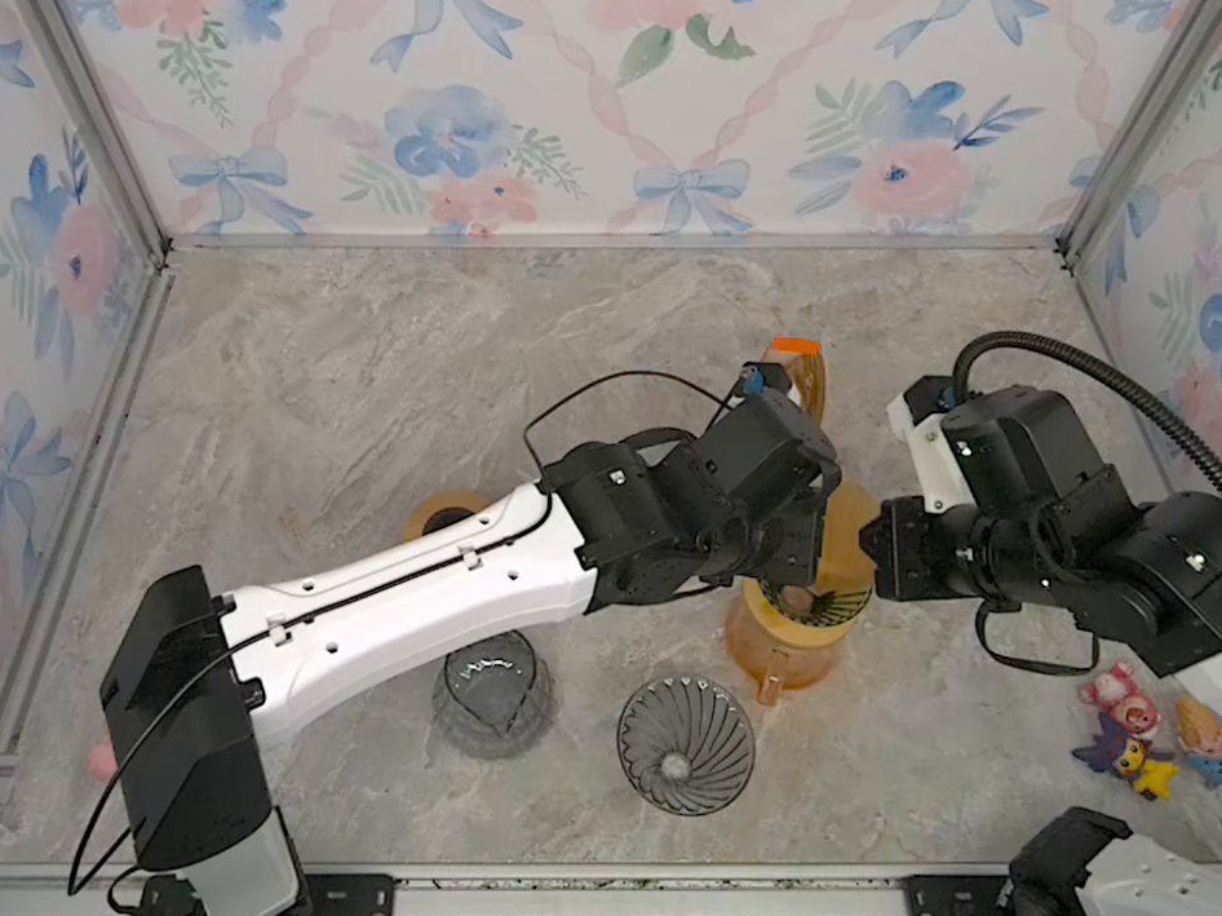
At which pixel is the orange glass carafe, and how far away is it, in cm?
(776, 653), 83.4 cm
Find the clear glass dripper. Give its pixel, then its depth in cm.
(690, 748), 82.3 cm
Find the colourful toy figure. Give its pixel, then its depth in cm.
(1121, 747), 82.3 cm
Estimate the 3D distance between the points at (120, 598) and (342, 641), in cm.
59.7
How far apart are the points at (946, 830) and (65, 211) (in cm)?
107.9
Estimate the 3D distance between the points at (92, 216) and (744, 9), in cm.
79.2
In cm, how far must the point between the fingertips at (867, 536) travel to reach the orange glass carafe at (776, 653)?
16.4
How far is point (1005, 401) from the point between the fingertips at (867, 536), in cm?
20.7
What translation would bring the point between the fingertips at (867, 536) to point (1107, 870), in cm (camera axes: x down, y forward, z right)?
20.0, -9.7, 12.8
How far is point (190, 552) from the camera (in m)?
0.966
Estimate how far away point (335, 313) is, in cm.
117.7
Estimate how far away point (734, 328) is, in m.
1.164
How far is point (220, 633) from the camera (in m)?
0.440
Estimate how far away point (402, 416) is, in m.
1.076
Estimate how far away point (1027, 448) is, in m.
0.523
